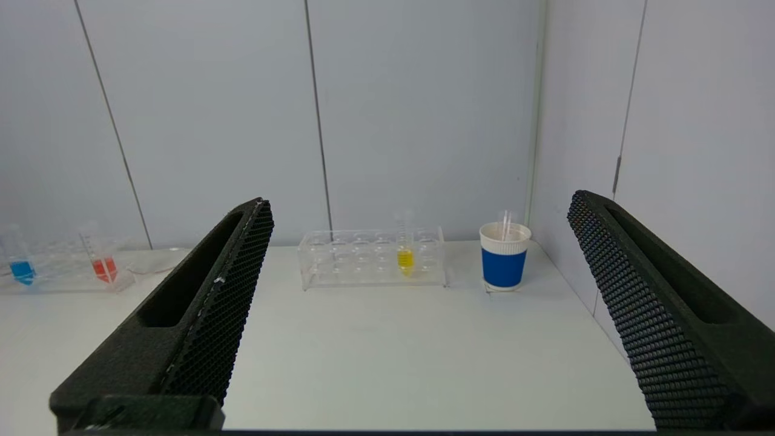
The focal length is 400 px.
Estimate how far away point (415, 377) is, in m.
0.456
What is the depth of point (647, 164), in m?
0.416
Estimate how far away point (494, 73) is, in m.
0.697
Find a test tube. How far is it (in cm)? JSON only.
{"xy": [12, 241], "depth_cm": 66.0}
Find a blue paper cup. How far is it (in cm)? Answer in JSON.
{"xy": [504, 253], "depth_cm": 58.1}
